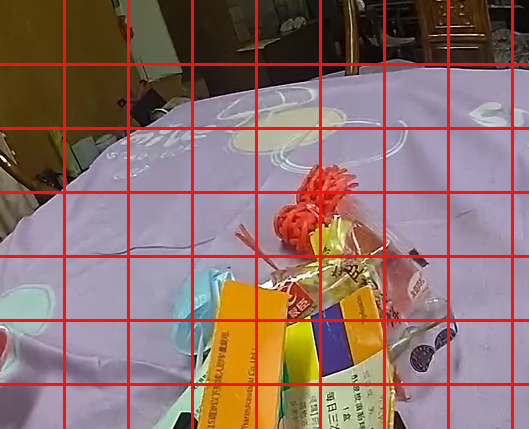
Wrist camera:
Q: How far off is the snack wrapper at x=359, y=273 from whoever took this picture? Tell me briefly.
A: Approximately 0.189 m.
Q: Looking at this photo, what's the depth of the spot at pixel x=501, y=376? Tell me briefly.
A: Maybe 0.165 m.
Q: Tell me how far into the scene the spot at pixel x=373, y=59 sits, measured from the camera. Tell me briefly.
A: 3.028 m, roughly.
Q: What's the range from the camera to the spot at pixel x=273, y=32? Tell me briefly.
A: That's 2.590 m.
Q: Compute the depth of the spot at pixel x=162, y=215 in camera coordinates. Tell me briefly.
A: The spot at pixel x=162, y=215 sits about 0.427 m away.
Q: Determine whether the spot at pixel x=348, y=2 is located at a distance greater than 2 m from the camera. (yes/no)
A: no
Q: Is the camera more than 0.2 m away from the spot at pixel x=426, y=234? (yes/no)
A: yes
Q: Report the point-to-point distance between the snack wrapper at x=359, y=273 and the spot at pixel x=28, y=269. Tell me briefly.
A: I'd say 0.389 m.
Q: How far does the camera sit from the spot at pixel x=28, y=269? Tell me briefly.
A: Looks like 0.427 m.
